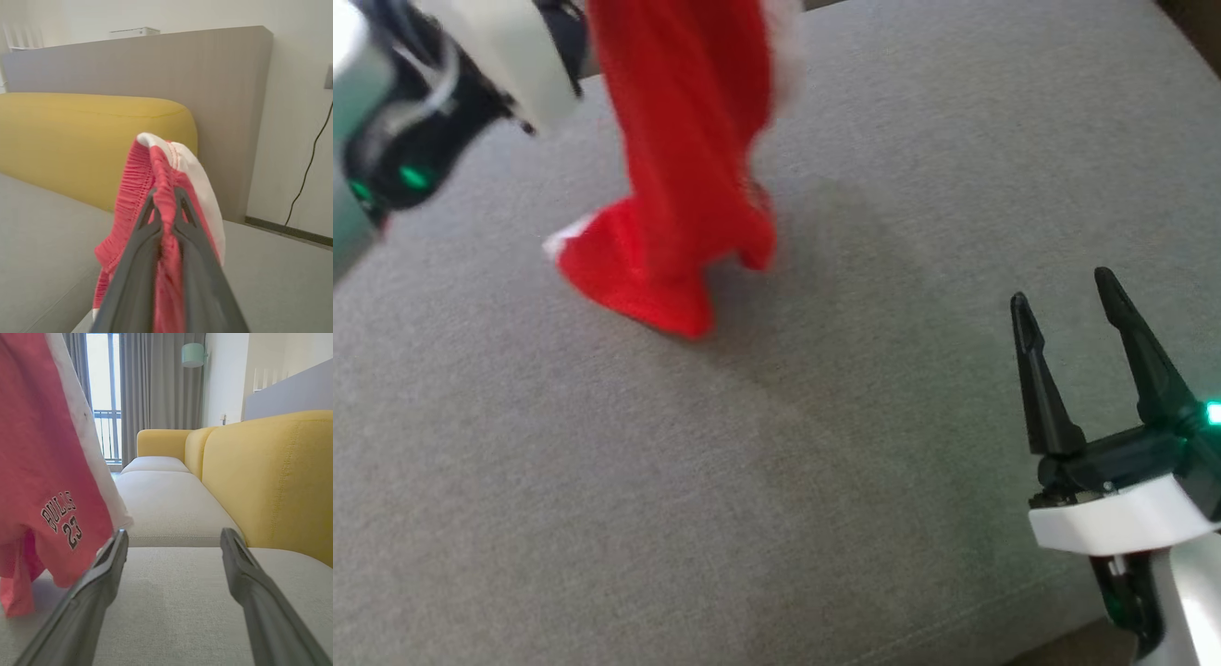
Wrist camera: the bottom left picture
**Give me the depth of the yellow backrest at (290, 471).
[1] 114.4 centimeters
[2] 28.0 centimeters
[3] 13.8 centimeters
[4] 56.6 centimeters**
[4]

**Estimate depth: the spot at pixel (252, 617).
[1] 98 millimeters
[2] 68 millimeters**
[2]

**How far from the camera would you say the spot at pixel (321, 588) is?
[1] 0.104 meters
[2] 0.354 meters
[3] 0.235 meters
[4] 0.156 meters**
[2]

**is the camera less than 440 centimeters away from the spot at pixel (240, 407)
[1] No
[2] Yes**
[2]

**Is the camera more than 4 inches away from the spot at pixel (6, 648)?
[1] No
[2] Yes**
[2]

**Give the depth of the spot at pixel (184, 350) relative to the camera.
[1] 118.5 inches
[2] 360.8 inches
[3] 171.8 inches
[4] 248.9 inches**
[1]

